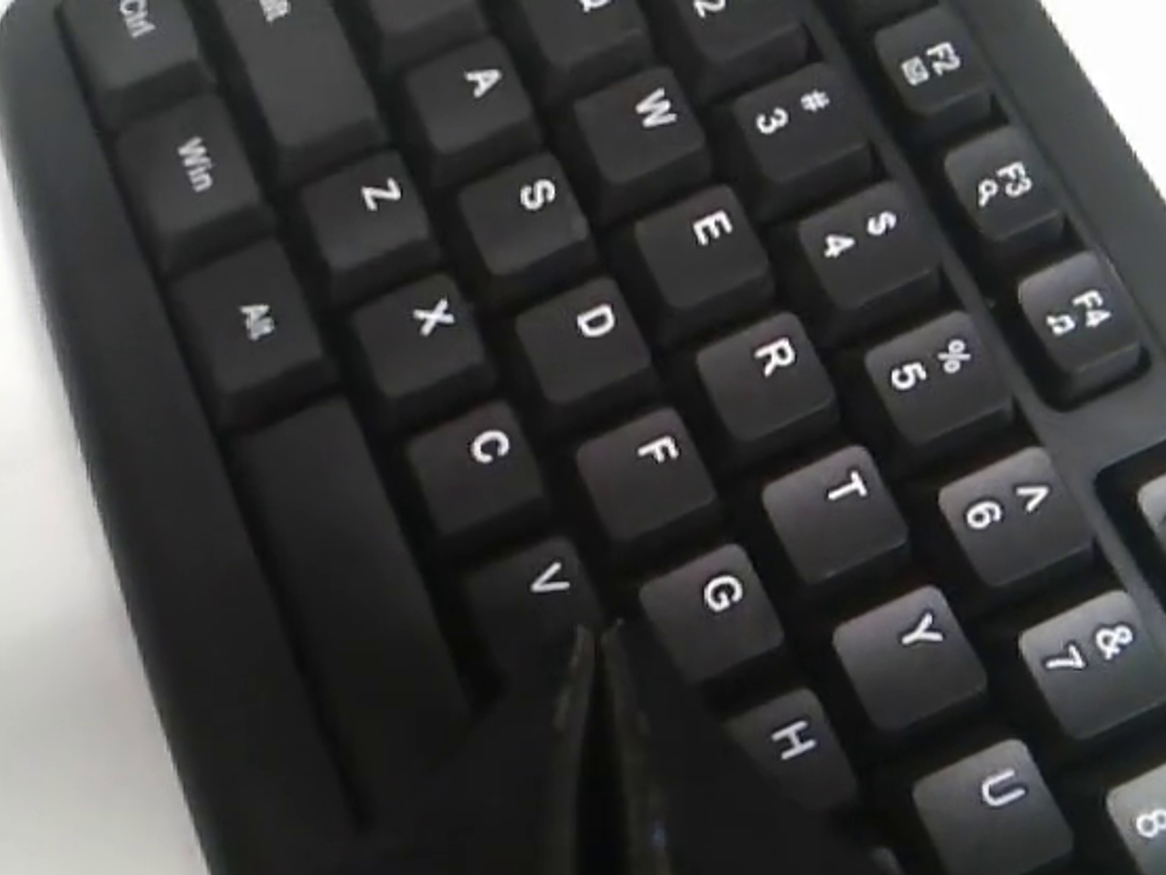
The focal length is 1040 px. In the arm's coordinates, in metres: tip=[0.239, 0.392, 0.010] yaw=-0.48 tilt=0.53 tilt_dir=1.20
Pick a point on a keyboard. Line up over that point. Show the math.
Keyboard: at (787, 336)
Going straight down, the gripper lands at: (596, 752)
Offset right in the picture ≈ 0.024 m
Offset up in the picture ≈ 0.053 m
Picture right, in the arm's axes = (cos(yaw), sin(yaw)) = (cos(-0.48), sin(-0.48)) = (0.887, -0.462)
Picture up, in the arm's axes = (-sin(yaw), cos(yaw)) = (0.462, 0.887)
Move = offset right × picture right + offset up × picture up = 0.024 × (0.887, -0.462) + 0.053 × (0.462, 0.887) = (0.046, 0.036) m
Goal = tip + move = (0.239, 0.392) + (0.046, 0.036) = (0.285, 0.428) m
Length of the move = √(0.046² + 0.036²) = 0.058 m
Lined up before the move (within 0.02 m)? 0.058 ≥ 0.02, so no
